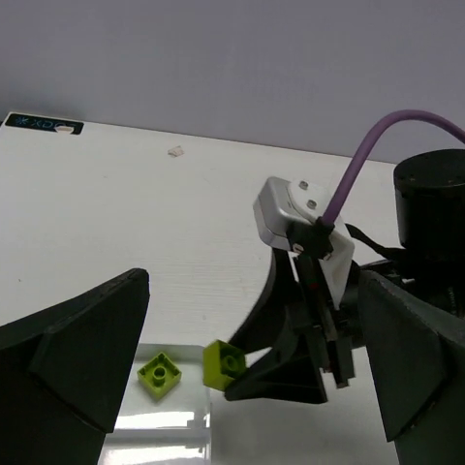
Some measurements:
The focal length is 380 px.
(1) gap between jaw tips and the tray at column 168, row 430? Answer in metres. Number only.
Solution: 0.294
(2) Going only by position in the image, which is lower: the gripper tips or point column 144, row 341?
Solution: point column 144, row 341
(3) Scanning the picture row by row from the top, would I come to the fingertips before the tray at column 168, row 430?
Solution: yes
